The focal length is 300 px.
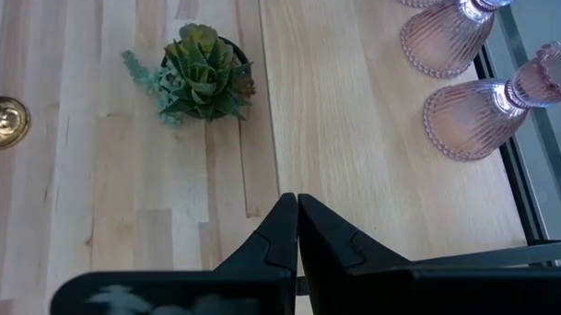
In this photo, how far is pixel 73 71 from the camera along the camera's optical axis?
37.9cm

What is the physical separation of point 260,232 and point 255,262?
0.014 m

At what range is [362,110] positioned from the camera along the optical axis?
252mm

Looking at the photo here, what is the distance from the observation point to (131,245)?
13.24 inches

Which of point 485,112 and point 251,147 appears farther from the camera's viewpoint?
point 251,147

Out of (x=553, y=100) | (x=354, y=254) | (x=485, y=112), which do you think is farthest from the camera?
(x=485, y=112)

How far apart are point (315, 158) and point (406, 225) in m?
0.086

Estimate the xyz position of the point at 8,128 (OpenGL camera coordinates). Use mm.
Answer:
(-320, 34, -341)

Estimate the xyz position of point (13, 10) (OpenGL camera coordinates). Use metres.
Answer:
(-0.356, 0.196, -0.388)

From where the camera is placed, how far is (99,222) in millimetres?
338

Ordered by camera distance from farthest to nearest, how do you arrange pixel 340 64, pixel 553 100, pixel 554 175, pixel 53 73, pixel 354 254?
pixel 554 175 > pixel 53 73 > pixel 340 64 > pixel 553 100 > pixel 354 254

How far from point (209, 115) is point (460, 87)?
223 millimetres

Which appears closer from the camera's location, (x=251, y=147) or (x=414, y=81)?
(x=414, y=81)

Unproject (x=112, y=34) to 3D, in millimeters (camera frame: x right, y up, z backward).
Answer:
(-228, 167, -398)

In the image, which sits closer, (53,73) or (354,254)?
(354,254)

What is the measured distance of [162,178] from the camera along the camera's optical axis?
36.1 cm

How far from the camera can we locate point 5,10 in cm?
38.7

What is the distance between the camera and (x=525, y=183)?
405mm

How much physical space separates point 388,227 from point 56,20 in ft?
1.578

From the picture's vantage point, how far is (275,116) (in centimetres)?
24.1

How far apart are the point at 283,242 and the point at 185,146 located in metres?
0.330

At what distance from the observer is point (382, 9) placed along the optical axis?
284mm

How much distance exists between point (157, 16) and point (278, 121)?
29.7 centimetres
